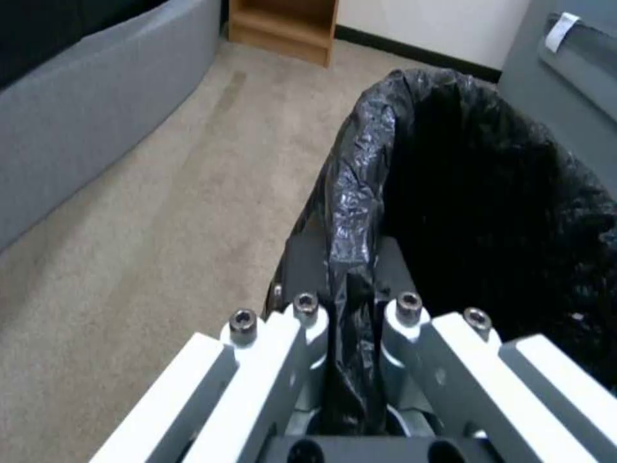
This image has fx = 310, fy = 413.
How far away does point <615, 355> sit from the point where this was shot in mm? 181
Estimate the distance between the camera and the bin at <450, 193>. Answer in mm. 199
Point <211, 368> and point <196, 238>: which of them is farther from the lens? point <196, 238>
